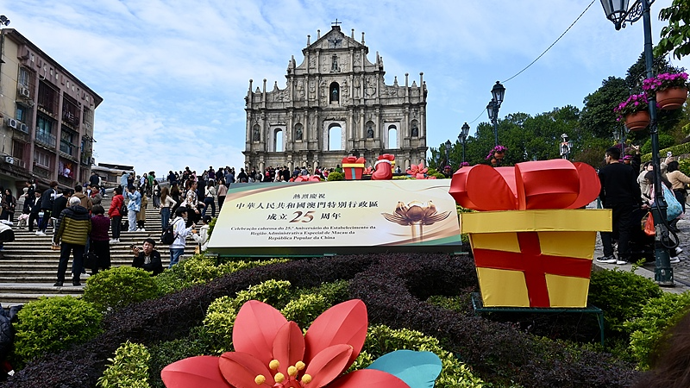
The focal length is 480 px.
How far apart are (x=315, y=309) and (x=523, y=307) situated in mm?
1535

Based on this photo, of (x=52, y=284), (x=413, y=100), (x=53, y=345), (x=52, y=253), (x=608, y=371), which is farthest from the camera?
(x=413, y=100)

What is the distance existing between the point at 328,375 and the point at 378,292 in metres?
2.32

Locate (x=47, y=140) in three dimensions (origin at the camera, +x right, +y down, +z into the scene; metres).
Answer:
(-17.16, -3.10, 27.55)

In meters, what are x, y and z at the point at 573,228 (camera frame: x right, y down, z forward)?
(1.54, 0.23, 3.22)

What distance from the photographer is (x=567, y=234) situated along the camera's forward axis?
3.30 meters

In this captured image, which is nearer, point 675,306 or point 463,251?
point 675,306

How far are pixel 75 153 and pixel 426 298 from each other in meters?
32.7

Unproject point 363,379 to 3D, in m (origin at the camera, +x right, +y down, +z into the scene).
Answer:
(0.06, 0.59, 1.52)

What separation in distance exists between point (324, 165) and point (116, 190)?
31.3 m

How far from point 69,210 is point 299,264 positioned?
421 cm

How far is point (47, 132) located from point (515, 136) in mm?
42623

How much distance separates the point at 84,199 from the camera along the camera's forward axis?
10.3 metres

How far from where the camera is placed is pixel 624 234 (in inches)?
247

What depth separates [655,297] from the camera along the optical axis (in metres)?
3.57

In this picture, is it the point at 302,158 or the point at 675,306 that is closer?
the point at 675,306

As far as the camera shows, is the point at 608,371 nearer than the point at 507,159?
Yes

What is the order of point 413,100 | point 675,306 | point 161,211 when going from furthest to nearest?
point 413,100, point 161,211, point 675,306

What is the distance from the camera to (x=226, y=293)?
14.5 ft

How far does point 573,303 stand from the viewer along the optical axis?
337cm

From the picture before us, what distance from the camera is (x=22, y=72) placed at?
83.4 ft

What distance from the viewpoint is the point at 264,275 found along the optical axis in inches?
191

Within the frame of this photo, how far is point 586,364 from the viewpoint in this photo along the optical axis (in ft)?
8.21
